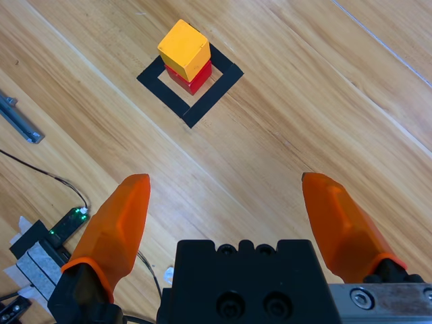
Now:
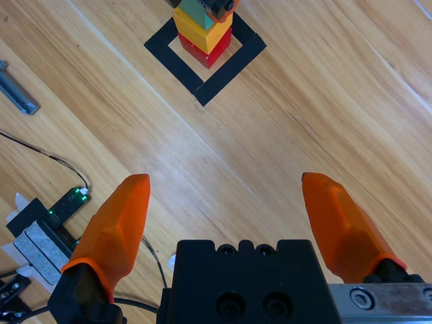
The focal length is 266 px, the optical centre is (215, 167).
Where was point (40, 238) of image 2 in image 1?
[42, 258]
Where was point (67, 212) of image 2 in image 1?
[68, 231]
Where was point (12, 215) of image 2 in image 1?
[15, 238]
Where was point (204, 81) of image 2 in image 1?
[190, 106]
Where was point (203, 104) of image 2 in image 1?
[190, 127]
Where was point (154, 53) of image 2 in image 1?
[146, 85]
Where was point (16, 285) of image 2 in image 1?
[17, 307]
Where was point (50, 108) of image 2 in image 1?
[54, 137]
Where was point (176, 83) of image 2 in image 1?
[166, 109]
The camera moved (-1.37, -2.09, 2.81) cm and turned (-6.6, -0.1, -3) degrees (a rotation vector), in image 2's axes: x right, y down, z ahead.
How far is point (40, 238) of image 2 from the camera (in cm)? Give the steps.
Same point in image 1: (42, 258)
Lens distortion: small
Without the rotation = (42, 258) rotated by (6.6, 0.1, 3) degrees = (44, 216)
Parallax in y = 216 - 238 = -22 px
Pixels from centre = 216 - 167 = 49 px
Depth = (focal length * move down - pixels from centre * move ahead) / parallax = (266 * (-2.09) - 49 * 2.81) / (-22) = (-555.94 - 137.69) / (-22) = -693.63 / (-22) = 31.5 cm
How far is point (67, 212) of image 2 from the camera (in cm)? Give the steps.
Same point in image 1: (68, 231)
Lens distortion: small
Without the rotation = (68, 231) rotated by (6.6, 0.1, 3) degrees = (69, 192)
Parallax in y = 192 - 212 = -20 px
Pixels from centre = 192 - 167 = 25 px
Depth = (focal length * move down - pixels from centre * move ahead) / parallax = (266 * (-2.09) - 25 * 2.81) / (-20) = (-555.94 - 70.25) / (-20) = -626.19 / (-20) = 31.3 cm
